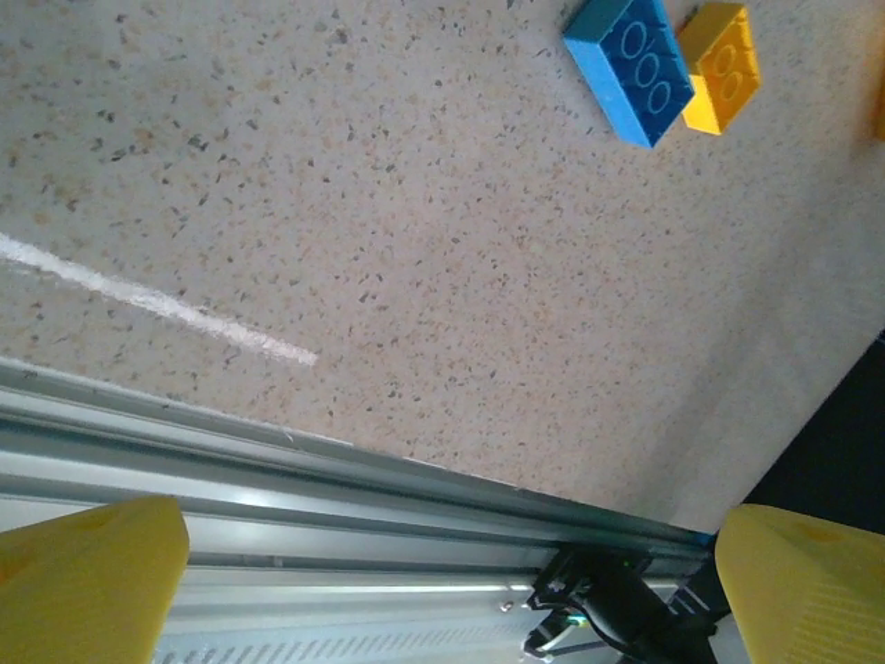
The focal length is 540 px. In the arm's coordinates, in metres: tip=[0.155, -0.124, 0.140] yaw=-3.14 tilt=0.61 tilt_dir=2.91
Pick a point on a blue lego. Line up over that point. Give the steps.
Blue lego: at (622, 44)
Going straight down, the gripper lands at: (236, 247)
Offset right in the picture ≈ 0.153 m
Offset up in the picture ≈ 0.054 m
Picture right, in the arm's axes = (cos(yaw), sin(yaw)) = (cos(-3.14), sin(-3.14)) = (-1.000, -0.002)
Picture up, in the arm's axes = (-sin(yaw), cos(yaw)) = (0.002, -1.000)
Move = offset right * picture right + offset up * picture up = 0.153 * (-1.000, -0.002) + 0.054 * (0.002, -1.000) = (-0.153, -0.054) m
Goal = tip + move = (0.155, -0.124) + (-0.153, -0.054) = (0.002, -0.178) m
Distance to move = sqrt((-0.153)^2 + (-0.054)^2) = 0.162 m
Lined up to begin with (within 0.02 m)? 0.162 >= 0.02, so no
